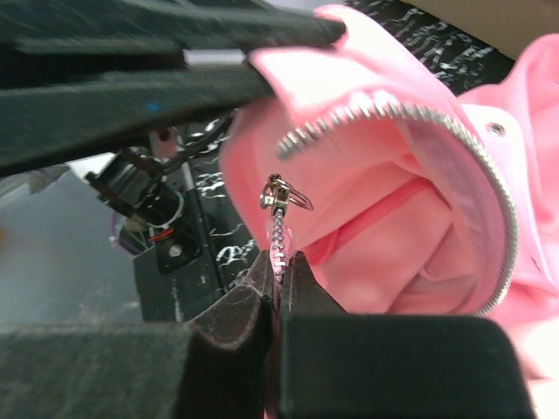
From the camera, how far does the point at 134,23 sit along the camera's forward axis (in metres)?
0.091

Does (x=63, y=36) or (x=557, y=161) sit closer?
(x=63, y=36)

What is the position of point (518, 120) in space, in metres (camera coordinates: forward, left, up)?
(0.348, -0.229, 0.086)

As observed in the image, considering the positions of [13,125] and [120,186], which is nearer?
[13,125]

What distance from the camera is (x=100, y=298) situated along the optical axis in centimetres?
58.4

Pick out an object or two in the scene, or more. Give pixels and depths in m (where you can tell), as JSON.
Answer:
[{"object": "slider", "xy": [279, 194], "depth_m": 0.127}, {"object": "snap", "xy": [494, 130]}]

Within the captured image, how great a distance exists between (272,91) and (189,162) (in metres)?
0.578

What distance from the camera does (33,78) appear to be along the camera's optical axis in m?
0.100

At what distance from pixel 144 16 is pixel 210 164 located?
1.799ft

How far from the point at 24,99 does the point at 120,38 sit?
2.9 cm

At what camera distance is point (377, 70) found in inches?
3.46

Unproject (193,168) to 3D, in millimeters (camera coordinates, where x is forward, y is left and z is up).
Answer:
(643, 142, 68)

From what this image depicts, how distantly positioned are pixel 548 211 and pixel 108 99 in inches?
14.00

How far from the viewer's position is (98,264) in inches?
24.43

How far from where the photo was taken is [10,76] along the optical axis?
9.9cm

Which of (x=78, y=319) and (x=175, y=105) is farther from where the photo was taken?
(x=78, y=319)

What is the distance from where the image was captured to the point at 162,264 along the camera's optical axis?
0.565 m

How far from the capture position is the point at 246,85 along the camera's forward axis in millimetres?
96
